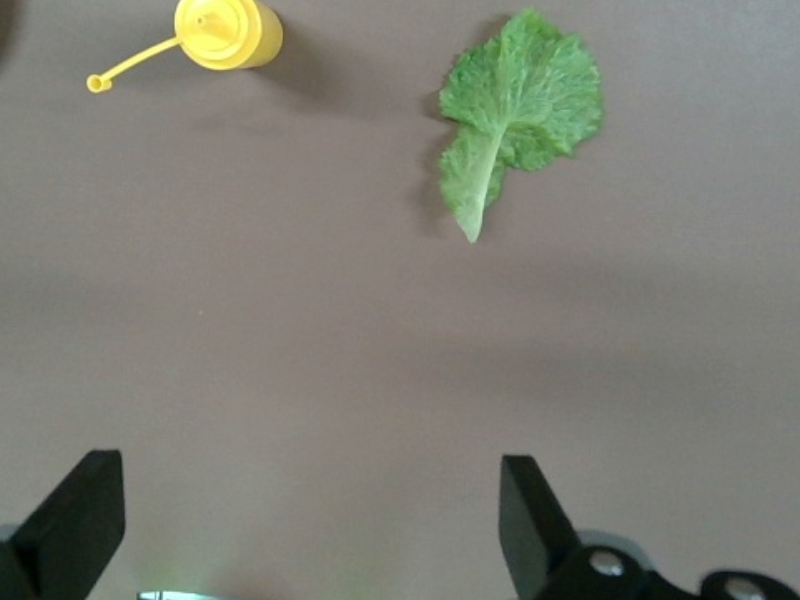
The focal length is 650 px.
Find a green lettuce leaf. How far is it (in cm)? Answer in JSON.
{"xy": [519, 92], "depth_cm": 48.2}
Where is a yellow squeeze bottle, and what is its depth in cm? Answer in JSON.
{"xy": [225, 29], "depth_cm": 34.3}
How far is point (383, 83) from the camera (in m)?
0.50
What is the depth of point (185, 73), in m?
0.49
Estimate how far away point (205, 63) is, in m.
0.36
